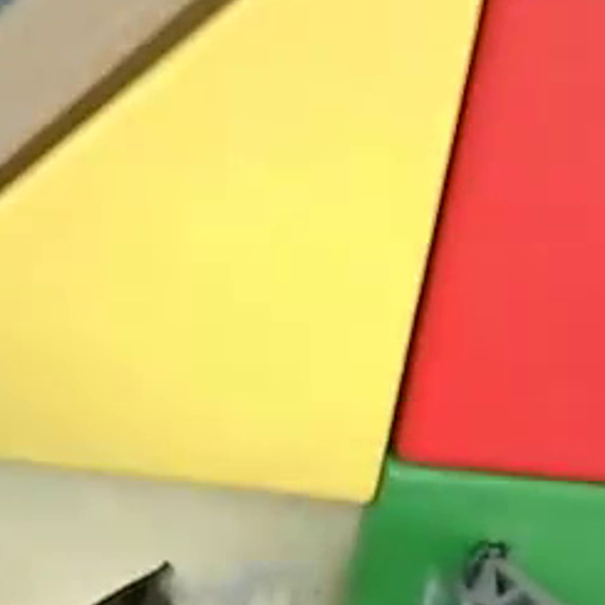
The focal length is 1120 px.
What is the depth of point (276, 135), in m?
0.102
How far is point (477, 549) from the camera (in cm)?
12.2
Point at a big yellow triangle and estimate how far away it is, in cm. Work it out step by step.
Location: (184, 303)
Opposite edges: (105, 110), (383, 447)
Size in the image = √((383 - 105)² + (447 - 110)²) = 437 px
Real size ≈ 4.3 cm
Depth = focal length · real size / size in the image = 1120 · 4.3 / 437 = 11.0 cm
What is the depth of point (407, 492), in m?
0.119
